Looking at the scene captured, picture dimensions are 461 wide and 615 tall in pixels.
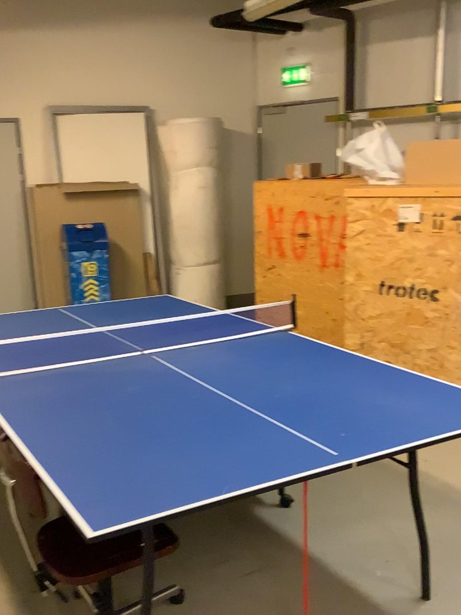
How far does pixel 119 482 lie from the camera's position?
1820mm

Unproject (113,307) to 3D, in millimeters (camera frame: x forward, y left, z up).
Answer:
(4042, 681, 1)

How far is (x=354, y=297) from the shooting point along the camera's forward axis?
15.9ft

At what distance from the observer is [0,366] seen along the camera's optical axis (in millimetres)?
2746

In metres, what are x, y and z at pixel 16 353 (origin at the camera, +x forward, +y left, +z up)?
(2.90, 0.89, -0.19)

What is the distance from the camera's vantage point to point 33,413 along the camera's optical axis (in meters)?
2.31

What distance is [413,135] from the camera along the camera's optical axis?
4.48 metres

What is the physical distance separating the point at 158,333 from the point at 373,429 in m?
1.39

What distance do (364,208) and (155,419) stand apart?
283 cm

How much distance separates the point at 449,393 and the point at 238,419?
803 millimetres

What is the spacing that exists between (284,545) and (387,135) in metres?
2.75

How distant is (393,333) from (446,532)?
1.83 metres

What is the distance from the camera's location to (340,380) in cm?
266

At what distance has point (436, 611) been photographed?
2.45 metres

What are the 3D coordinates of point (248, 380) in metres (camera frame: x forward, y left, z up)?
(2.68, -0.07, -0.28)

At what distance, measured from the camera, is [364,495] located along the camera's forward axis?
3.31 m

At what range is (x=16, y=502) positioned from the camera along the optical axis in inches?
118
